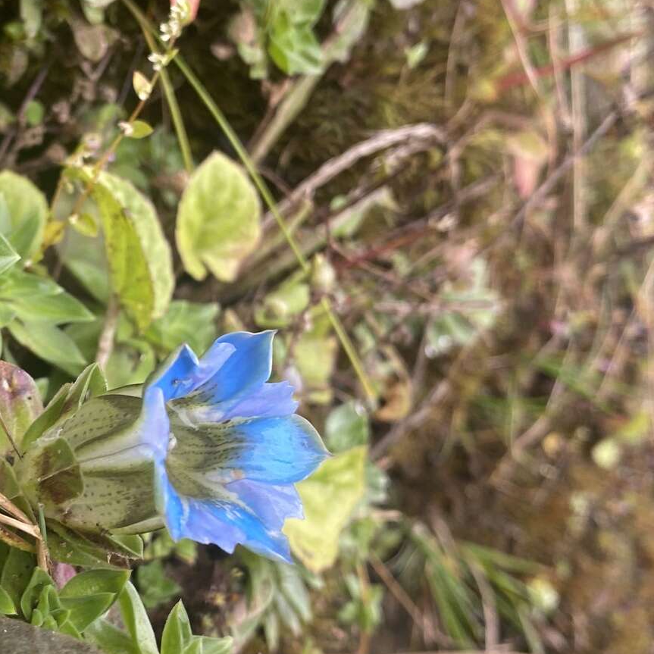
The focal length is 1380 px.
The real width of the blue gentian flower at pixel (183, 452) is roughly 2.0cm.
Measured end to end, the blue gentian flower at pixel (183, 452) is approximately 3.2cm.
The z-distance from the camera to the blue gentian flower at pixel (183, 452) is 15.2cm.
